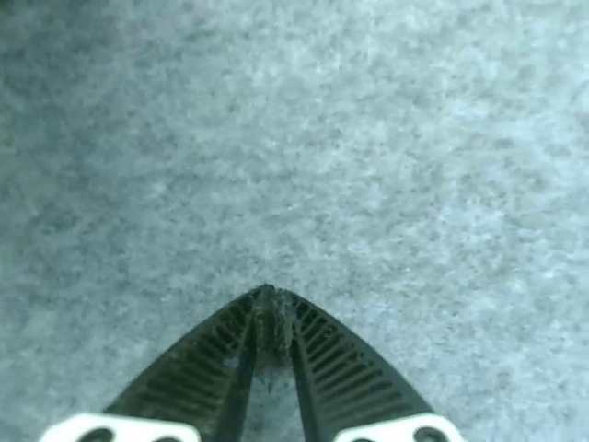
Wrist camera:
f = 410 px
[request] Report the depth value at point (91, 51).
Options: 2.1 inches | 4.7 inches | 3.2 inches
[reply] 4.7 inches
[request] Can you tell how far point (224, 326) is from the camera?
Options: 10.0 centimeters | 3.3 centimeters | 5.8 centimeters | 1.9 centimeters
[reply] 10.0 centimeters
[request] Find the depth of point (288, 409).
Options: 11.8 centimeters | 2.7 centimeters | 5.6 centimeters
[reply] 11.8 centimeters
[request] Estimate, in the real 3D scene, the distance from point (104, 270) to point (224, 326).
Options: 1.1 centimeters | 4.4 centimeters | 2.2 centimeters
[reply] 4.4 centimeters
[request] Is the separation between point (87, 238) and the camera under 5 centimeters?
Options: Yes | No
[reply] No
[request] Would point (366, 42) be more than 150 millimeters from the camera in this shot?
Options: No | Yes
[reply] No
